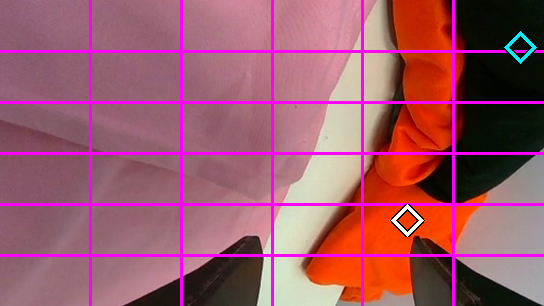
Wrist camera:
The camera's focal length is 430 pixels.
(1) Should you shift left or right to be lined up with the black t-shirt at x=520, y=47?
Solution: Right
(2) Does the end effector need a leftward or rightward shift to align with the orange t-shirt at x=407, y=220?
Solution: Right
